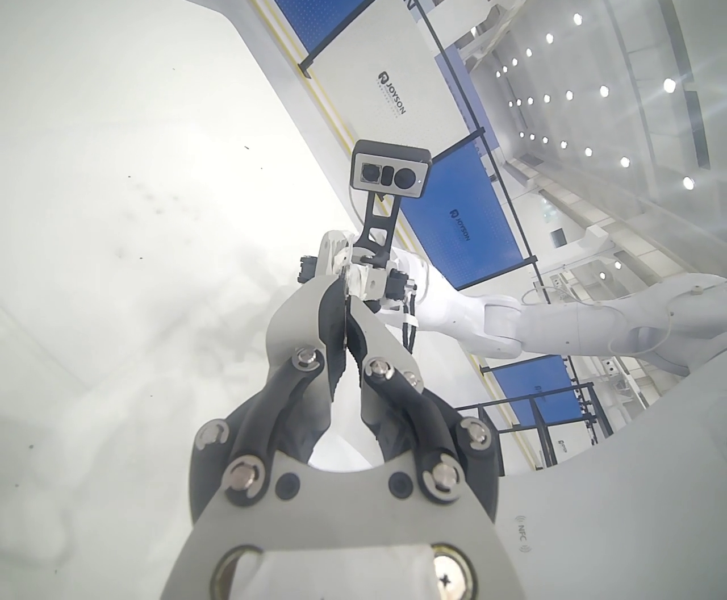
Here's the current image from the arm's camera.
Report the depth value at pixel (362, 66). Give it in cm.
Approximately 223.6 cm.
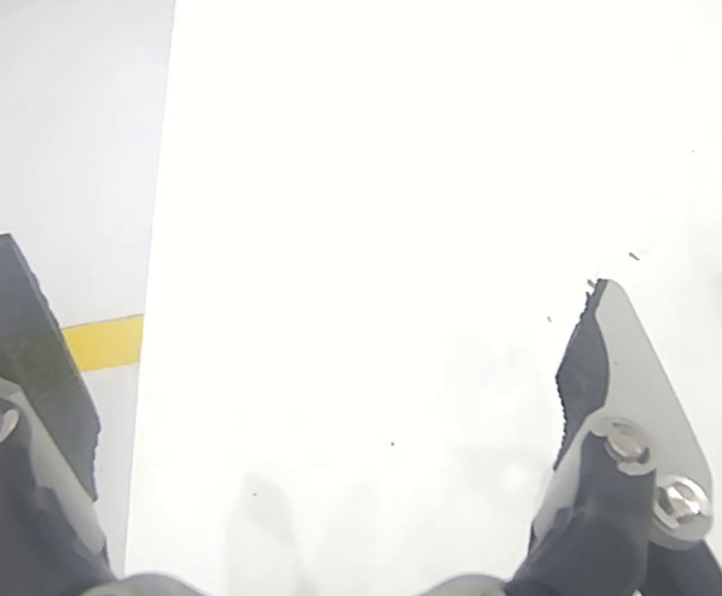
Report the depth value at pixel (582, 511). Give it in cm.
Approximately 7.8 cm.
